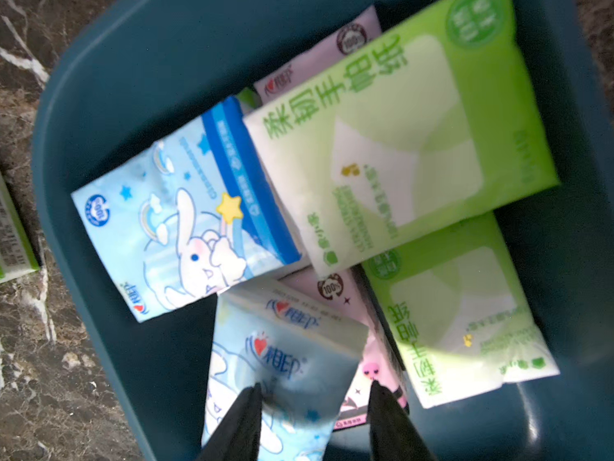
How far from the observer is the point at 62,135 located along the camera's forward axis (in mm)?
95

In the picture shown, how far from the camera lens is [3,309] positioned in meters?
0.203

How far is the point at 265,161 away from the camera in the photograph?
0.269 ft

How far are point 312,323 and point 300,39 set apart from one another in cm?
9.4

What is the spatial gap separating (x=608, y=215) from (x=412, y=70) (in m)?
0.055

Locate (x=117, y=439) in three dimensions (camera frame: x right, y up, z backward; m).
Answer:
(-0.136, -0.140, -0.197)

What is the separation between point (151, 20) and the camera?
0.268 feet

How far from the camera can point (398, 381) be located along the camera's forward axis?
0.118 m

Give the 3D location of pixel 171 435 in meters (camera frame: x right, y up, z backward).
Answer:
(-0.052, -0.073, -0.104)

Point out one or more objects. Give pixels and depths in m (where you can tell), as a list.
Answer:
- box [602,286]
- blue tissue pack [284,362]: 0.089 m

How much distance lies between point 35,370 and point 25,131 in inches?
6.26

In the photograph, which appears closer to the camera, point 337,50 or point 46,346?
point 337,50

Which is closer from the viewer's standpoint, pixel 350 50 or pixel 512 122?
pixel 512 122

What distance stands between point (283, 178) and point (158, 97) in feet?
0.203

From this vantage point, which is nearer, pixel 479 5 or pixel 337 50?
pixel 479 5

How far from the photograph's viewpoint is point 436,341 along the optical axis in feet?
0.342

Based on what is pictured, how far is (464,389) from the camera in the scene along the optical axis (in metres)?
0.105

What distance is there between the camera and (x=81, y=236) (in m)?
0.102
